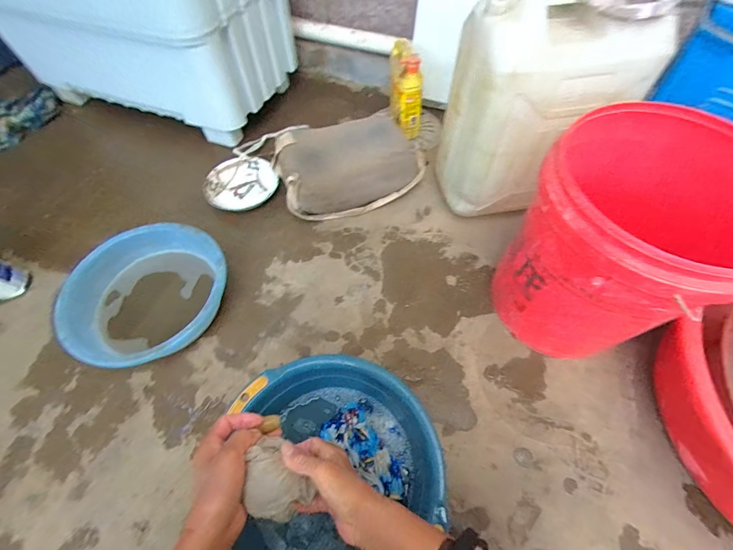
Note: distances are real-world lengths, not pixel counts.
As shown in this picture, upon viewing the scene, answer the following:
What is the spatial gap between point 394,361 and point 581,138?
0.521m

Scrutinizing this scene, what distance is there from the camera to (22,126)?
44.59 inches

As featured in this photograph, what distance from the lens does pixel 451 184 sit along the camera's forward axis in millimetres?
817

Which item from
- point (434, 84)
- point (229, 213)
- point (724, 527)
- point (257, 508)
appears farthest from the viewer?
point (434, 84)

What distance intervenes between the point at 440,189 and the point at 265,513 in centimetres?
77.9

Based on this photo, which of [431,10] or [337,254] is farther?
[431,10]

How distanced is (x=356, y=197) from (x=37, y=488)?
85.3cm

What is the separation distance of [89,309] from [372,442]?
64.6cm

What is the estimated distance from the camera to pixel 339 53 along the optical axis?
1168 millimetres

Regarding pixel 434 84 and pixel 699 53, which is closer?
pixel 699 53

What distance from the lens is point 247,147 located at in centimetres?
102.3

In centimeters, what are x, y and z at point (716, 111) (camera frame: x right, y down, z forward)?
(60.2, -28.1, 59.0)

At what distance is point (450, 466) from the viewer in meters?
0.614

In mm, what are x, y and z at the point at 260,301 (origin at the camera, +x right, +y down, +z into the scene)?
(-241, 61, 777)

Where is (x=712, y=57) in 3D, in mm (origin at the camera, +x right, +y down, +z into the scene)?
(563, -354, 559)

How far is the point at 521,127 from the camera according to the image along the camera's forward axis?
2.088ft

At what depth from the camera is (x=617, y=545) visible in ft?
1.801

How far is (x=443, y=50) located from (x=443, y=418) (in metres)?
1.041

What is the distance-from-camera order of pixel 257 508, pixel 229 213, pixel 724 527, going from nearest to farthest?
pixel 257 508
pixel 724 527
pixel 229 213

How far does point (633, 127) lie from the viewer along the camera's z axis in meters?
0.538

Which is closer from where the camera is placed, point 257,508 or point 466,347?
point 257,508

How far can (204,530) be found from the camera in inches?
12.15

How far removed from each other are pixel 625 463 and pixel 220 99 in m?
1.265
